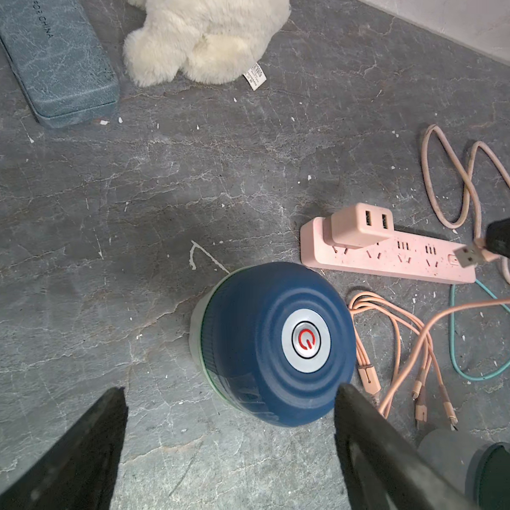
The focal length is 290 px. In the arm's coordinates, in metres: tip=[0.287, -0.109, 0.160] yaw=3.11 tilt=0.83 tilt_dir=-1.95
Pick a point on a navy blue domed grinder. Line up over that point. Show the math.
Navy blue domed grinder: at (271, 341)
Going straight down, the gripper lands at: (166, 366)
Offset right in the picture: about 0.034 m
Offset up in the picture: about 0.019 m
Picture right, in the arm's axes = (cos(yaw), sin(yaw)) = (cos(3.11), sin(3.11)) = (-1.000, 0.032)
Picture up, in the arm's axes = (-sin(yaw), cos(yaw)) = (-0.032, -1.000)
Move = offset right * picture right + offset up * picture up = 0.034 * (-1.000, 0.032) + 0.019 * (-0.032, -1.000) = (-0.035, -0.018) m
Target = tip + move = (0.287, -0.109) + (-0.035, -0.018) = (0.252, -0.127) m
Distance to move = sqrt((-0.035)^2 + (-0.018)^2) = 0.039 m
Lined up already (within 0.02 m)? 0.039 >= 0.02, so no
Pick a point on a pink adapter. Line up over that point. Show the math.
Pink adapter: at (354, 241)
Going straight down, the gripper lands at: (166, 366)
Offset right in the picture: about 0.150 m
Offset up in the picture: about 0.096 m
Picture right, in the arm's axes = (cos(yaw), sin(yaw)) = (cos(3.11), sin(3.11)) = (-1.000, 0.032)
Picture up, in the arm's axes = (-sin(yaw), cos(yaw)) = (-0.032, -1.000)
Move = offset right * picture right + offset up * picture up = 0.150 * (-1.000, 0.032) + 0.096 * (-0.032, -1.000) = (-0.153, -0.091) m
Target = tip + move = (0.287, -0.109) + (-0.153, -0.091) = (0.134, -0.200) m
Distance to move = sqrt((-0.153)^2 + (-0.091)^2) = 0.178 m
Lined up already (within 0.02 m)? 0.178 >= 0.02, so no
